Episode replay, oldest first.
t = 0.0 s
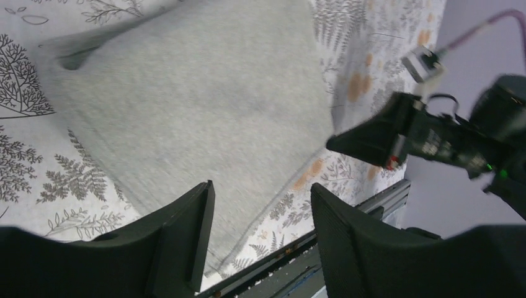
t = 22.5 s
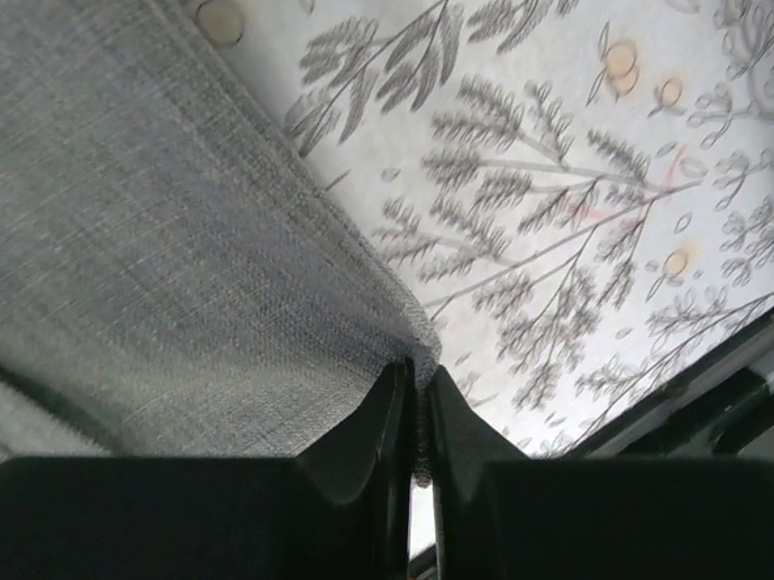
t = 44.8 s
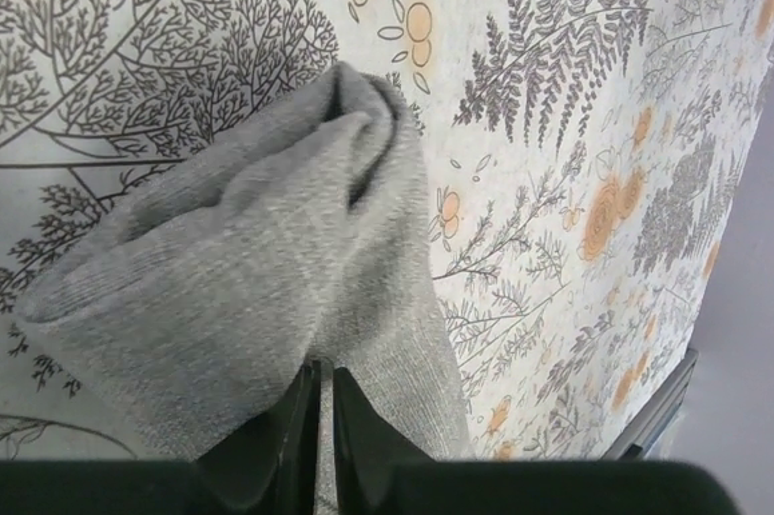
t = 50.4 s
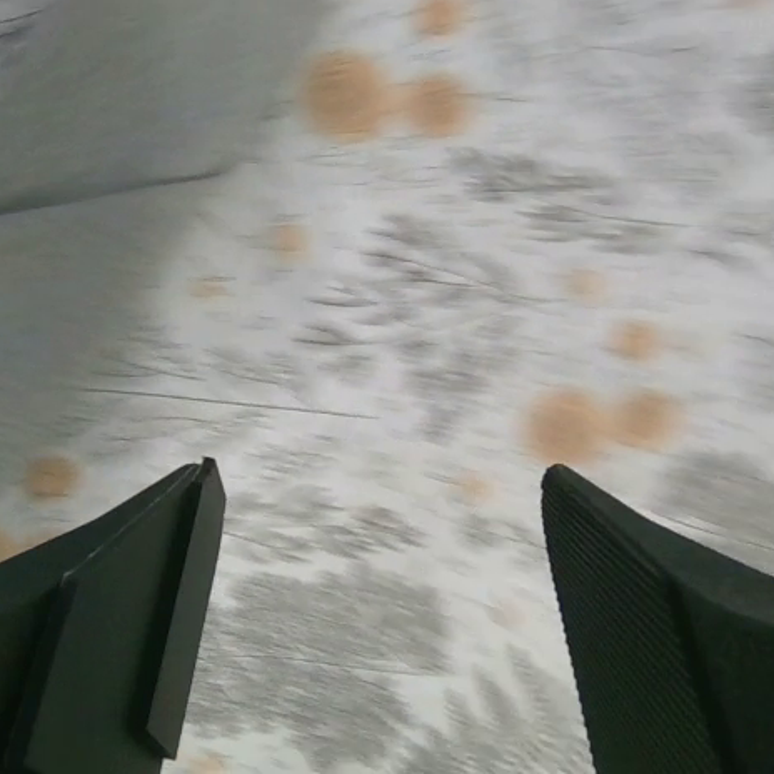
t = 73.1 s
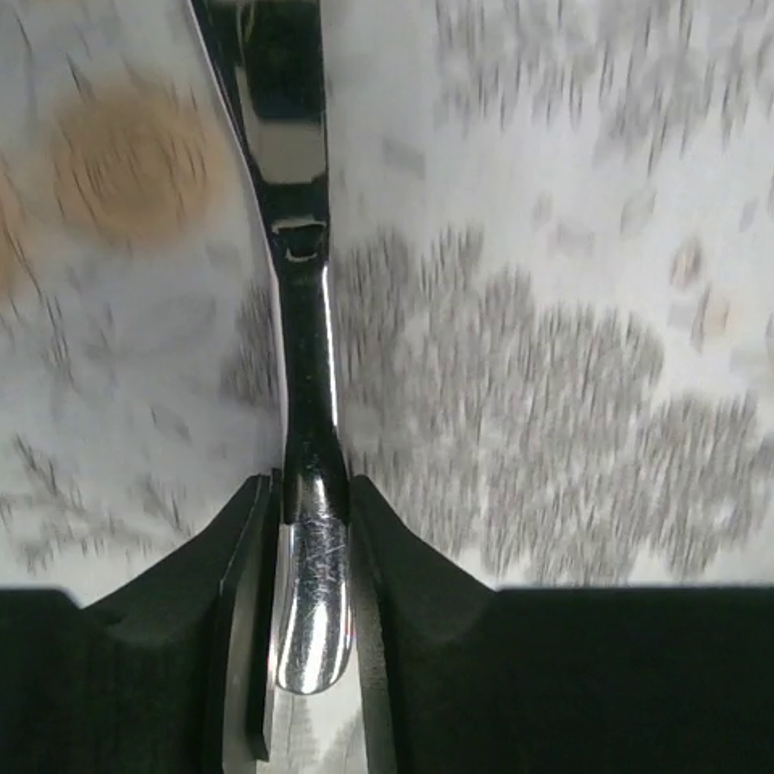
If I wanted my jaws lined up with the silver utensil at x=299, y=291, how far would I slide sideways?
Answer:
left 0.002 m
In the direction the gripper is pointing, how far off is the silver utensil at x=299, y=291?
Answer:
about 0.016 m
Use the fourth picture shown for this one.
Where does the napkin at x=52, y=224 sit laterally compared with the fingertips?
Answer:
left 0.139 m
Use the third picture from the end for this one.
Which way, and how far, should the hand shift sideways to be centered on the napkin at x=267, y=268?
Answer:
left 0.009 m
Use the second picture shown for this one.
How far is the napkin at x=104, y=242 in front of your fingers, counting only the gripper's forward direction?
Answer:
about 0.007 m
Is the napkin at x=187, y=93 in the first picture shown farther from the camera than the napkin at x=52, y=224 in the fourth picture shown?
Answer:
no
